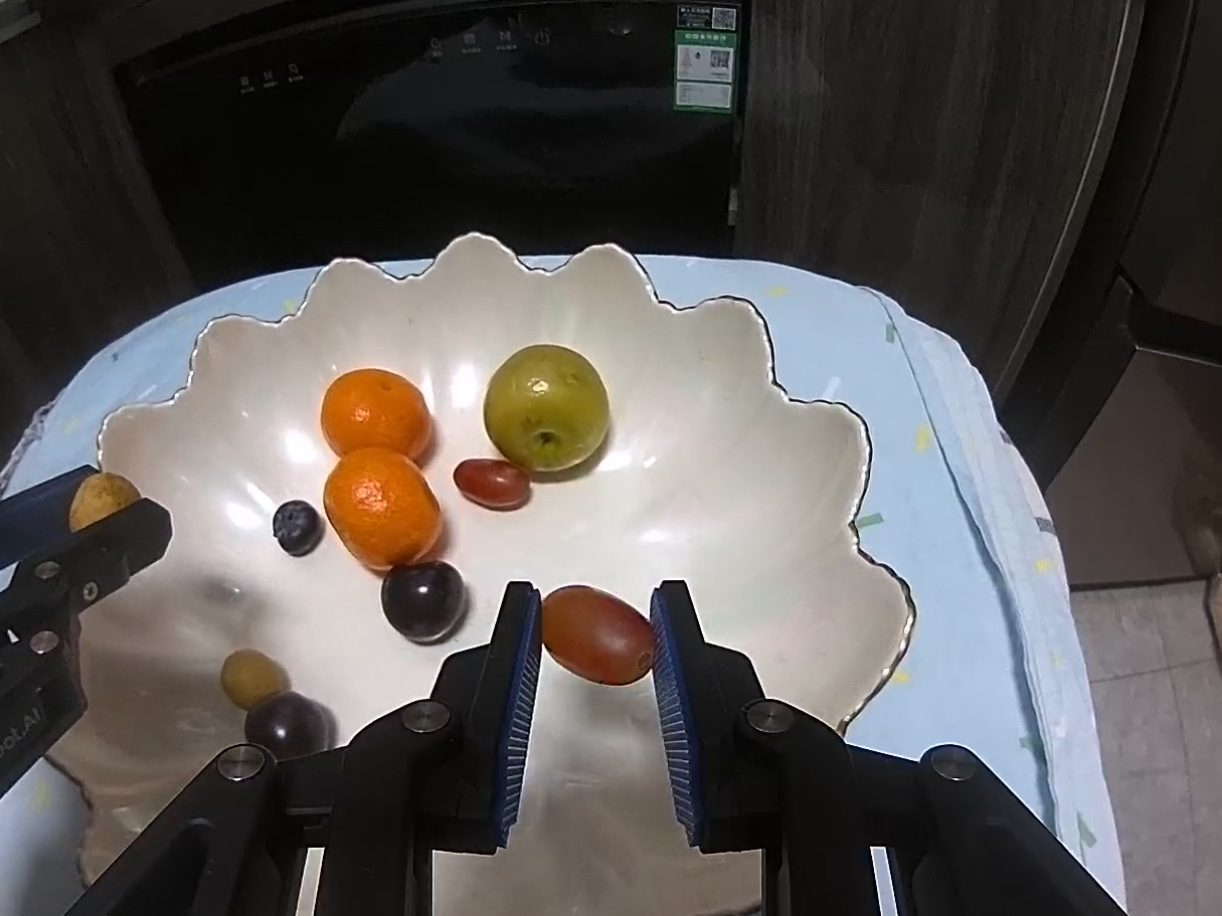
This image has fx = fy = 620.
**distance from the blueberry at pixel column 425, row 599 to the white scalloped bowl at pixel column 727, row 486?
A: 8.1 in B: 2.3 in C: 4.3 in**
C: 4.3 in

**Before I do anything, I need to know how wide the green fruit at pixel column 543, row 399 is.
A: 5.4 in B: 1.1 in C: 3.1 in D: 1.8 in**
D: 1.8 in

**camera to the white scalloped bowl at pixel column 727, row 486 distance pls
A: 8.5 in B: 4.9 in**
A: 8.5 in

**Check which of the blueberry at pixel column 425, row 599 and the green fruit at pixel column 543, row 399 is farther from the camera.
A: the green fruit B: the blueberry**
A: the green fruit

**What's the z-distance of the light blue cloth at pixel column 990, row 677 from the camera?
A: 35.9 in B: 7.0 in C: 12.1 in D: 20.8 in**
B: 7.0 in

